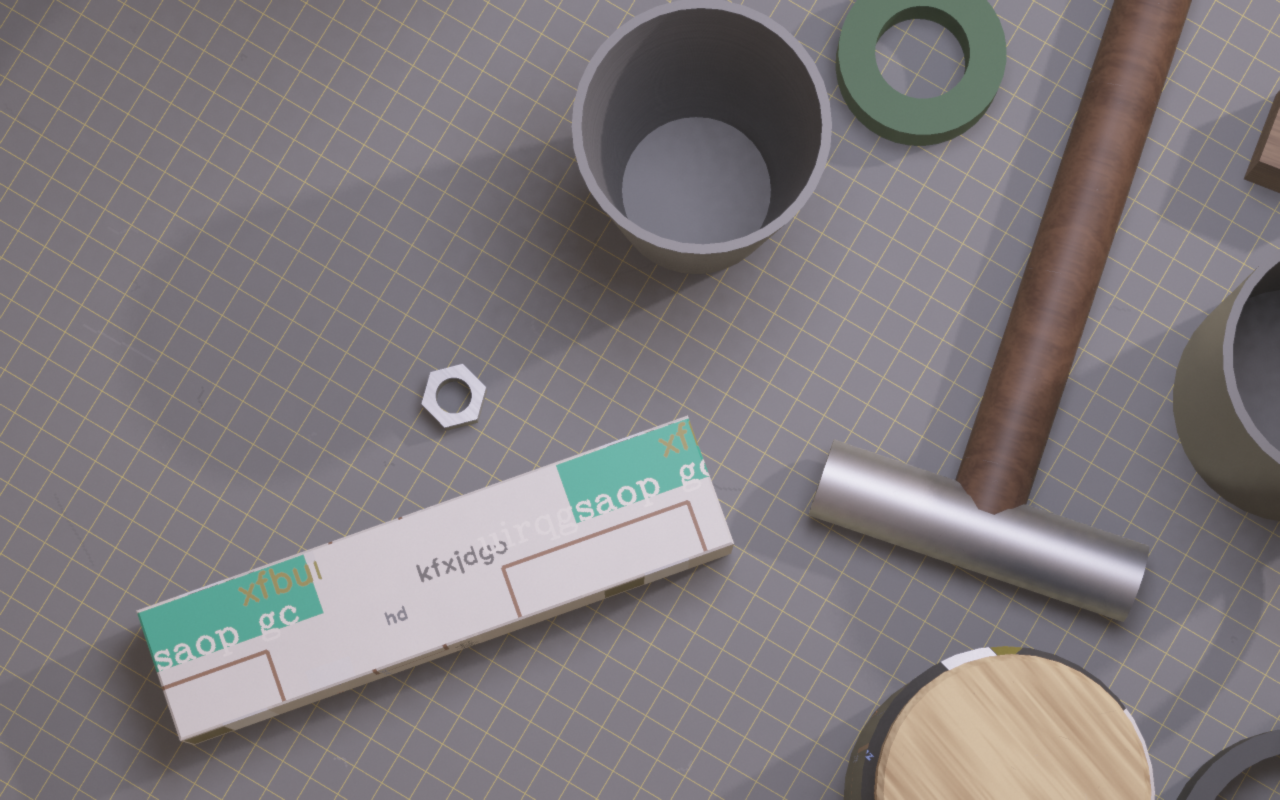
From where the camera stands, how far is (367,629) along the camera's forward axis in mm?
1154

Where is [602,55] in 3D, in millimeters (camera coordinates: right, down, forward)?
(-12, -107, 1106)

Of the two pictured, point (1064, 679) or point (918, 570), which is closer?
point (1064, 679)

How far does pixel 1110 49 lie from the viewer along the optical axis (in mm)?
1197

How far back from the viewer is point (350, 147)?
1.21m

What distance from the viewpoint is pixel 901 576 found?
1.20m

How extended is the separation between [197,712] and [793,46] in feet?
0.94

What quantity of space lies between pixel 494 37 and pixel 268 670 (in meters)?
0.23

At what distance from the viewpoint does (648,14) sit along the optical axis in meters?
1.11

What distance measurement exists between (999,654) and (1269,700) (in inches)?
5.64

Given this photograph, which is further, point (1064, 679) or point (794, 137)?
point (794, 137)

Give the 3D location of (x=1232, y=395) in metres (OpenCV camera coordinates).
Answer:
(0.183, -0.001, 1.098)

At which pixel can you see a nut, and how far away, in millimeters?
(446,378), 1193 millimeters

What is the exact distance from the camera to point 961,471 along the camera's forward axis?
1182mm

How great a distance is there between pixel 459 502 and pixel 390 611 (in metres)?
0.04

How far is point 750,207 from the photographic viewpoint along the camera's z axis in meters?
1.21

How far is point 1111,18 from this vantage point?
1.20 m
